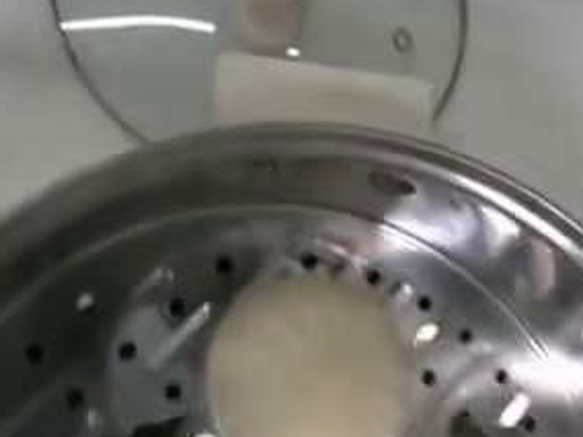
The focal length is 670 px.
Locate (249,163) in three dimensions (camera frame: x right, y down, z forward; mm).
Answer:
(-16, -21, 261)

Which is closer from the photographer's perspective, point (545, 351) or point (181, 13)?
point (545, 351)

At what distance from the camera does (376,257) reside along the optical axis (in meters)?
0.271

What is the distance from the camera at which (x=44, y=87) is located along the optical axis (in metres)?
0.410

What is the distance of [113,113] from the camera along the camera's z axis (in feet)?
1.354

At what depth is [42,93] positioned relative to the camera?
409mm

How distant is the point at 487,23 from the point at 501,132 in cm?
8.1

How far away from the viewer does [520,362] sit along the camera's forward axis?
266 mm

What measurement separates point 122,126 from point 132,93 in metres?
0.022

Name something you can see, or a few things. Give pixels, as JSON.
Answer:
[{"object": "just-placed bun", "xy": [304, 380]}]

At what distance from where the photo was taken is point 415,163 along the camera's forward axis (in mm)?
261

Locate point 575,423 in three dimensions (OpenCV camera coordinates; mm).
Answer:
(113, 81, 260)

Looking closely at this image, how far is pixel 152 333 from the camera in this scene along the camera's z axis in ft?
0.853

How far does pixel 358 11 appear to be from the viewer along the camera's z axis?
0.466 metres

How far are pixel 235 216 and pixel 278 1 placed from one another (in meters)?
0.187

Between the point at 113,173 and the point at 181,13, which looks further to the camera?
the point at 181,13

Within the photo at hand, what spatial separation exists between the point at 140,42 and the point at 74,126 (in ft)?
0.223
